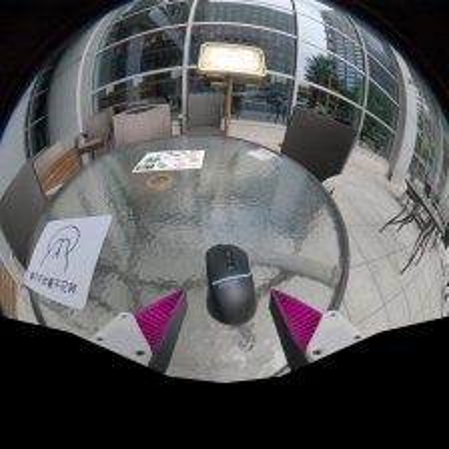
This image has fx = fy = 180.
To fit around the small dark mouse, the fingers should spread 0.051 m.
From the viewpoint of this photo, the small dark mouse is 0.183 m away.
